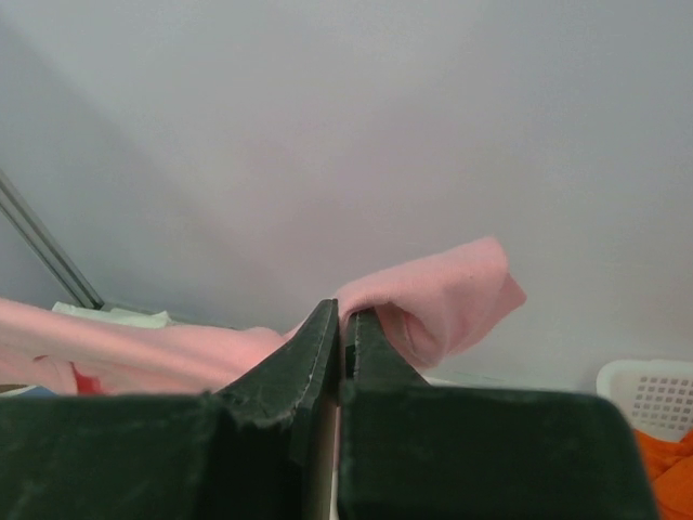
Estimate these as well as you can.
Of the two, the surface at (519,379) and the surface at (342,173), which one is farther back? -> The surface at (519,379).
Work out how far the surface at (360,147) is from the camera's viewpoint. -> About 0.489 m.
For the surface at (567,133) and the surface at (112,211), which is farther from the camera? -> The surface at (112,211).
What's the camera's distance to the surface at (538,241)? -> About 0.487 m.
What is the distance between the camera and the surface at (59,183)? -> About 0.733 m.
